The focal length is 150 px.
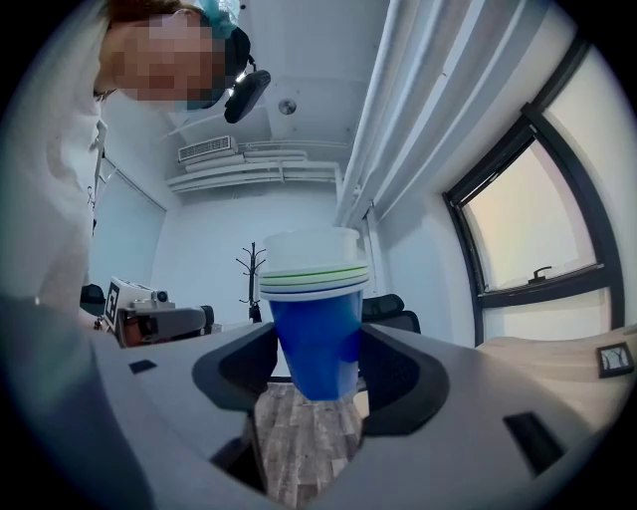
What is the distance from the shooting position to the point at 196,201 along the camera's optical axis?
7.082 ft

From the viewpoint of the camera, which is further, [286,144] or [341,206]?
[286,144]

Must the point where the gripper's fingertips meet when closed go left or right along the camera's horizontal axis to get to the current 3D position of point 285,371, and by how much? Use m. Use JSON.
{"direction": "left", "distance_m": 0.380}

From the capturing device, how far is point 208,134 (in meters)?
1.718

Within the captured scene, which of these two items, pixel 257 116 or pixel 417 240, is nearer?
pixel 417 240

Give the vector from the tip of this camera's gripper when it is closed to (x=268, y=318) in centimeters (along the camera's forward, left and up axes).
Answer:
(156.0, 58.5, -78.7)

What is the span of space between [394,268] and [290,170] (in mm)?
1876

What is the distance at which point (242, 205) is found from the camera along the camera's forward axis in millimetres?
2168

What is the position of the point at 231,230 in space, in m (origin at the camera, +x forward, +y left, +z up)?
(2.005, 1.253, 0.266)

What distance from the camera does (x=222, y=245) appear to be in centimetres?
191.1

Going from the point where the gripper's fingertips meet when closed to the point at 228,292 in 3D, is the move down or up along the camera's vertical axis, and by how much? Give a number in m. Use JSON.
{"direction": "down", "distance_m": 0.501}

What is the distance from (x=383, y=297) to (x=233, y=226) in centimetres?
211.3

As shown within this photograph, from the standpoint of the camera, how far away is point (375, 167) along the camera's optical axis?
1.069 meters

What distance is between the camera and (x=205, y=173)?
179.4 centimetres

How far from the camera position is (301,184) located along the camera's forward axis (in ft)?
7.734

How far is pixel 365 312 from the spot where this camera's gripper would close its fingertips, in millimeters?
1003

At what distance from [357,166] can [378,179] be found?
0.782ft

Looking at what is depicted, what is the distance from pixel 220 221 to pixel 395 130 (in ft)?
7.851

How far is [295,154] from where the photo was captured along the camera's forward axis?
192.2cm

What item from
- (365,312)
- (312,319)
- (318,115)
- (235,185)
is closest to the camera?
(312,319)

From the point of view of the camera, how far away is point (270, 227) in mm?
2059

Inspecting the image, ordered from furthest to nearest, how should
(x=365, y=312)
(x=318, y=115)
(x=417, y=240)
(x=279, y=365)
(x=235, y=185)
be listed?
(x=235, y=185)
(x=318, y=115)
(x=279, y=365)
(x=417, y=240)
(x=365, y=312)

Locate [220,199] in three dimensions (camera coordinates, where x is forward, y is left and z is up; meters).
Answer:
(2.192, 1.622, 0.824)

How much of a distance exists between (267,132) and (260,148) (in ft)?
0.942

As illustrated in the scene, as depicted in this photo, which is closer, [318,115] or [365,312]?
[365,312]

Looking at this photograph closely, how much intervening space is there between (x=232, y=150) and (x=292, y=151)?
83.1 cm

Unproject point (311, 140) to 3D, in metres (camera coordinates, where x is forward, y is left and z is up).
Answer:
(1.888, 0.089, 1.558)
